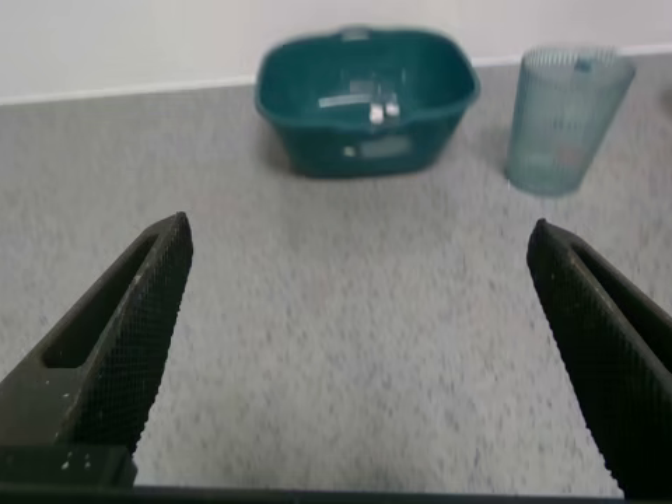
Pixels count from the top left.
Distance of the surface at (199,388) from the lens?
11.8 inches

How far away does the surface at (212,172) sit from the point where this was shot?
19.0 inches

Please estimate how far the surface at (45,356) lies from the surface at (79,366).
0.2 inches

